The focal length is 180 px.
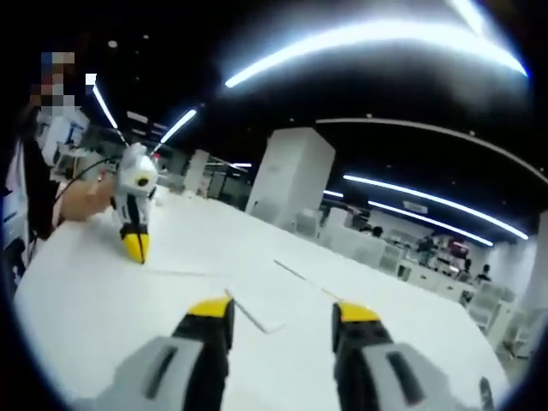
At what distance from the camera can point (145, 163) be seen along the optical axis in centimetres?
21.6

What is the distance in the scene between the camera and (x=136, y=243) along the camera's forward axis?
0.220 meters

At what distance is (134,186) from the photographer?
21.6 centimetres
